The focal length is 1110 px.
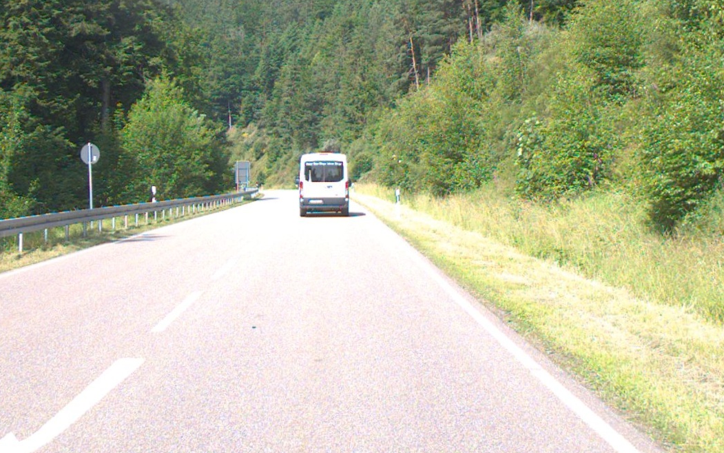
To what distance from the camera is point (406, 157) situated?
65171 millimetres

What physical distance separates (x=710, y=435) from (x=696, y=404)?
845 mm

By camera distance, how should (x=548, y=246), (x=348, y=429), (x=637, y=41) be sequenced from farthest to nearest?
(x=637, y=41) > (x=548, y=246) > (x=348, y=429)

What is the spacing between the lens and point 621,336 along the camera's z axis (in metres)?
11.0

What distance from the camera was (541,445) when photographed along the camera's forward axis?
660cm

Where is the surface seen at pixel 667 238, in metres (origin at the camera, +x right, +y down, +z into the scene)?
(5.17, 0.20, 19.03)

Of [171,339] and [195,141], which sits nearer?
[171,339]

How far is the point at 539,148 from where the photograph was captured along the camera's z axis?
98.0ft

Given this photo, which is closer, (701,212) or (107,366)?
(107,366)

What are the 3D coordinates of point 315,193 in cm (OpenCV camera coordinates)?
(-183, -123, 4383)

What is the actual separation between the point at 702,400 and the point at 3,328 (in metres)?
7.12

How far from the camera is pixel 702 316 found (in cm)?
1243

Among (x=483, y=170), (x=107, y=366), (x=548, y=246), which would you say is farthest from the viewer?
(x=483, y=170)

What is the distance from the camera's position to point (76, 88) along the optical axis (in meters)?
75.8

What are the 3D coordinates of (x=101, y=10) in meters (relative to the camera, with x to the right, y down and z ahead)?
(-17.84, -14.03, 75.18)

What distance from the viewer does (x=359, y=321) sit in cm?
1229

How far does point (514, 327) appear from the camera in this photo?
12.1 metres

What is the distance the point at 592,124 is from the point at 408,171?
3696 centimetres

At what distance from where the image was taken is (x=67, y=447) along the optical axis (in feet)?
21.4

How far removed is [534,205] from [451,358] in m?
18.4

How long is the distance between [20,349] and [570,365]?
492 centimetres

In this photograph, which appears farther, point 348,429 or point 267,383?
point 267,383

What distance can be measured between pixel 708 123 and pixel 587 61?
15221 mm
